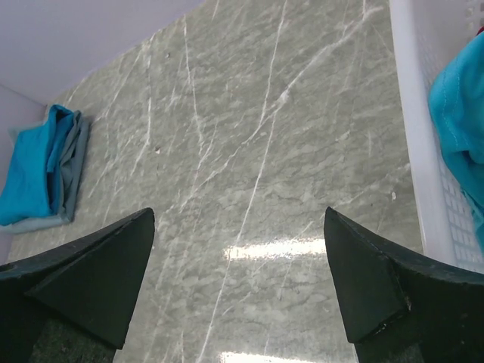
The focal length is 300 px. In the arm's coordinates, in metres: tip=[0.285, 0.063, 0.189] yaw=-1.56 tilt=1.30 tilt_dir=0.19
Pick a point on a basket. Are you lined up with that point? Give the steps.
Basket: at (417, 113)
Spot straight below the gripper: (346, 254)
Offset right in the image ≈ 0.086 m
Offset up in the image ≈ 0.071 m
Image right, in the arm's axes = (cos(yaw), sin(yaw)) = (cos(-1.56), sin(-1.56)) = (0.011, -1.000)
Image up, in the arm's axes = (-sin(yaw), cos(yaw)) = (1.000, 0.011)
Move = offset right · image right + offset up · image up = 0.086 · (0.011, -1.000) + 0.071 · (1.000, 0.011) = (0.072, -0.085) m
New position = tip + move = (0.285, 0.063) + (0.072, -0.085) = (0.357, -0.022) m
Length of the move = √(0.072² + (-0.085)²) = 0.111 m
Lined up (within 0.02 m)? 0.111 ≥ 0.02, so no
